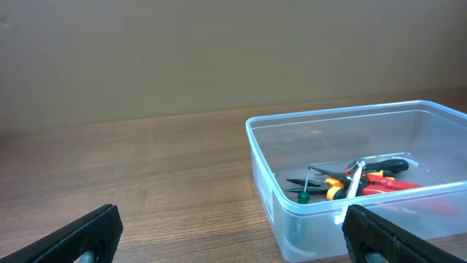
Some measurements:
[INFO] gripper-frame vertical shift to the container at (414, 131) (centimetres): down 10
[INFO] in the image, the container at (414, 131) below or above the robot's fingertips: above
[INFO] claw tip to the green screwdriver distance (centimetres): 24
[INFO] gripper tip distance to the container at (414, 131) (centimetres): 43
